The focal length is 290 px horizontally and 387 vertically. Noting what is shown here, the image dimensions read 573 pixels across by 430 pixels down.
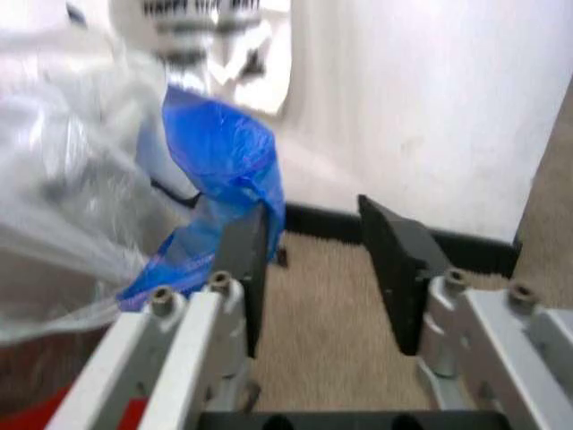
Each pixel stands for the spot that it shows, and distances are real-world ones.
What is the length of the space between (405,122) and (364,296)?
8.31 inches

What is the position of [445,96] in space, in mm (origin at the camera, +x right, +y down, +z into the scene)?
(232, -129, 413)

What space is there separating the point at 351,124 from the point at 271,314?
0.850 ft

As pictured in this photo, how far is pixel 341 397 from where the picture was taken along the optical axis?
1.159 feet

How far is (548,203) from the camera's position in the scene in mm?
638

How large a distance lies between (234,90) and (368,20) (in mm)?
216

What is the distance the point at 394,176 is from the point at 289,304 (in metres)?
0.233

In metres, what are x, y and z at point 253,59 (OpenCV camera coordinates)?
(-0.045, -0.176, 0.436)

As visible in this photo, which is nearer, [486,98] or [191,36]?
[486,98]

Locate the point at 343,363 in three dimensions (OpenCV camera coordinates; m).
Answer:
(0.080, 0.146, 0.385)

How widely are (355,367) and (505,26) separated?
0.378 meters

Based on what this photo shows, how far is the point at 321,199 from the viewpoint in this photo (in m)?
0.535

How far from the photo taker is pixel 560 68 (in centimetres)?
36.3

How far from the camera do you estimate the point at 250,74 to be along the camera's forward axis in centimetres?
44.6

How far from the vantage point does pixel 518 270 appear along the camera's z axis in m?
0.495

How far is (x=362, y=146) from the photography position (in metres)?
0.475

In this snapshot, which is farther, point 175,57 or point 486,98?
point 175,57

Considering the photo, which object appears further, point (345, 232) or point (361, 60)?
point (345, 232)

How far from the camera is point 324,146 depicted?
495 mm

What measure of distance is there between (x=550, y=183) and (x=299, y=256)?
64.6 centimetres

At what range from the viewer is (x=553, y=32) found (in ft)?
1.157
